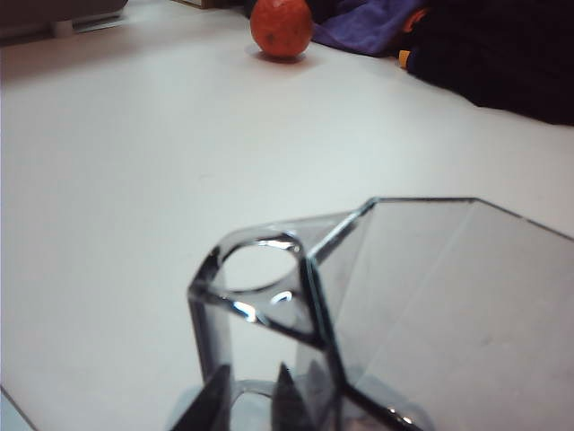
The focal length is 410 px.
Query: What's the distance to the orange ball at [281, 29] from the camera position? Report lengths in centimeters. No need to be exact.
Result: I'd say 49 cm.
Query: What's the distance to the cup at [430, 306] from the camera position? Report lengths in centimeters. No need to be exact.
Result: I'd say 22 cm.
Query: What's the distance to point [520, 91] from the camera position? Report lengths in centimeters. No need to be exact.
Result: I'd say 45 cm.
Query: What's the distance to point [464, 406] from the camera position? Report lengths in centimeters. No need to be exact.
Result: I'd say 18 cm.
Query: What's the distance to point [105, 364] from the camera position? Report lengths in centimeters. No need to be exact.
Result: I'd say 18 cm.
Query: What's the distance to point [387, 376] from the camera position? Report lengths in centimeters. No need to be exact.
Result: I'd say 18 cm.
